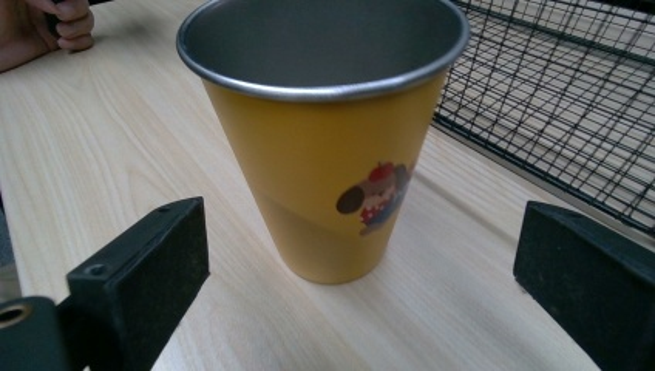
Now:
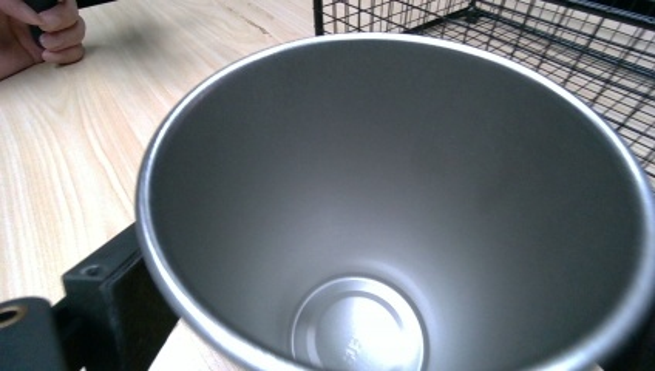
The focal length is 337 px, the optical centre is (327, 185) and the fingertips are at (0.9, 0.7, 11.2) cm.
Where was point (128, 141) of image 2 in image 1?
[140, 106]
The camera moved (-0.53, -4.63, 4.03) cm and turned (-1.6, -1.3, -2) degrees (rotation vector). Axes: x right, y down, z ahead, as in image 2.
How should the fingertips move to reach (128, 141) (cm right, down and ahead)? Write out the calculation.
In image 1: (140, 106)
Lens distortion: small
Corrected for the turn = (140, 106) rotated by (1.6, 1.3, 2) degrees = (152, 91)
Parallax in y = 91 - 141 = -50 px
Pixels from centre = 91 - 185 = -94 px
Depth = (focal length * move down - pixels from centre * move ahead) / parallax = (337 * (-4.63) - (-94) * 4.03) / (-50) = (-1560.31 - (-378.82)) / (-50) = -1181.49 / (-50) = 23.6 cm
Right of the camera = (x - centre x) * depth / focal length = (128 - 327) * 23.6 / 337 = -13.9 cm
Down from the camera = (y - centre y) * depth / focal length = (141 - 185) * 23.6 / 337 = -3.1 cm
From the fingertips = (right, down, depth) - fingertips = (-13.9, -3.1, 23.6) - (0.9, 0.7, 11.2) = (-14.8, -3.8, 12.4) cm
Between the fingers? no
